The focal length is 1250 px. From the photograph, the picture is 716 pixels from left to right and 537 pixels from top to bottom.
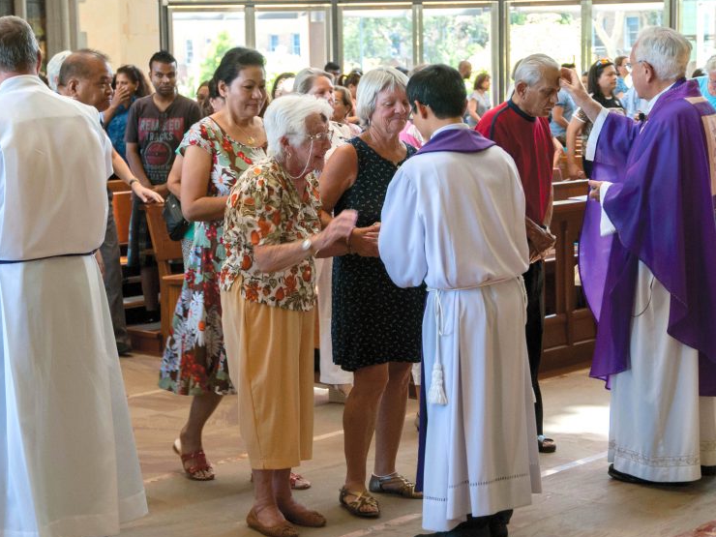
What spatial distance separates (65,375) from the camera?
374 centimetres

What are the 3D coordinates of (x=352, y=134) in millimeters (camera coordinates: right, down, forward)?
(-28, -699, 6494)

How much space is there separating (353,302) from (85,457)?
46.5 inches

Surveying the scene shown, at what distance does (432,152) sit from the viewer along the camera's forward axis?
3.93 metres

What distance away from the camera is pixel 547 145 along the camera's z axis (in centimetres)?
532

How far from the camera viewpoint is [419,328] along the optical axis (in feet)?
15.1

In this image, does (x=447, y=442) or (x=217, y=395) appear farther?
(x=217, y=395)

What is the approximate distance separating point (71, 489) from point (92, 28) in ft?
35.5

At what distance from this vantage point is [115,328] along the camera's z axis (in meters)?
7.47

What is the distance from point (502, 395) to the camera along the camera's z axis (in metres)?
3.99

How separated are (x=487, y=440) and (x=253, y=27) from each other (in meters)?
15.4

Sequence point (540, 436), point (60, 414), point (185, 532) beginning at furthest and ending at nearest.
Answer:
point (540, 436) → point (185, 532) → point (60, 414)

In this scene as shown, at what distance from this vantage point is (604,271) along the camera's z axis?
5452mm

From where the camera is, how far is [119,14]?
49.1 ft

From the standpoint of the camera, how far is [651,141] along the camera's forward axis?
4910 millimetres

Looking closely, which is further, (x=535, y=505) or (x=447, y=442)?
(x=535, y=505)

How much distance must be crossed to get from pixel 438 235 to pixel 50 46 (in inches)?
414

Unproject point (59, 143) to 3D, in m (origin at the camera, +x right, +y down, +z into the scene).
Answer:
(-0.89, -0.37, 3.69)

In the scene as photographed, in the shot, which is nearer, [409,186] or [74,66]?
[409,186]

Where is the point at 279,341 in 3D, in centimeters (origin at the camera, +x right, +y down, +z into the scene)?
(-26, 24, 414)

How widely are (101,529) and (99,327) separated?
2.02ft

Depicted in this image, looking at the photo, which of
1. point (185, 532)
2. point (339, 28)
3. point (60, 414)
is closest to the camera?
point (60, 414)

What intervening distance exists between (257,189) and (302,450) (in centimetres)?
92
